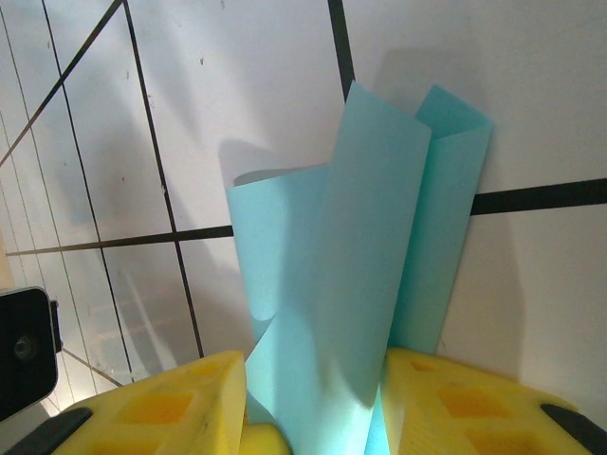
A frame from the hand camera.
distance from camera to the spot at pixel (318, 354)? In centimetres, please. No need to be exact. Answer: 9 centimetres.
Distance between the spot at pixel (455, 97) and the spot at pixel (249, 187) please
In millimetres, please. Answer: 66 millimetres.
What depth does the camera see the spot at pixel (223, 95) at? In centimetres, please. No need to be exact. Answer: 12 centimetres.
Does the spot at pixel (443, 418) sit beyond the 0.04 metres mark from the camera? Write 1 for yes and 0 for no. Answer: 1
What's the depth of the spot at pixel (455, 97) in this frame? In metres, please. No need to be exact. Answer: 0.07 metres.
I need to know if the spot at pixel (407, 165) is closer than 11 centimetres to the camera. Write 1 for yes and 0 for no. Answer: 1
